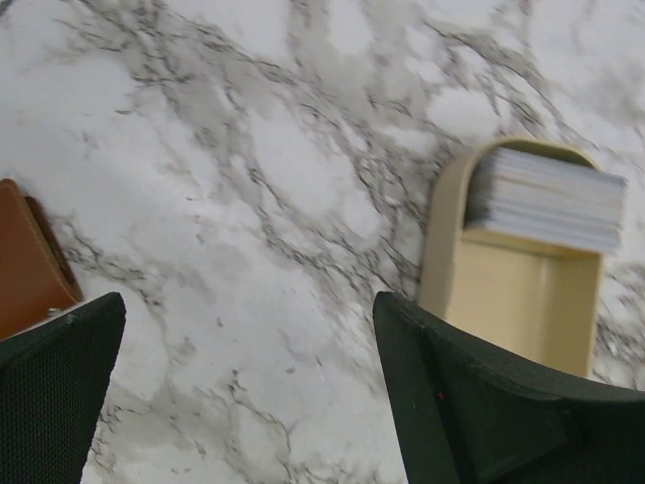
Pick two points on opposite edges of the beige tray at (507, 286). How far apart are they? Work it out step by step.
Actual size ≈ 10.7 cm
Opposite edges: (425, 241), (602, 263)
Size in the image = sqrt((602 - 425)^2 + (263 - 241)^2) = 178 px
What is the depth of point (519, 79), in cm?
30.9
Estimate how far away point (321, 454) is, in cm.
28.5
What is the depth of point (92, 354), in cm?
12.0
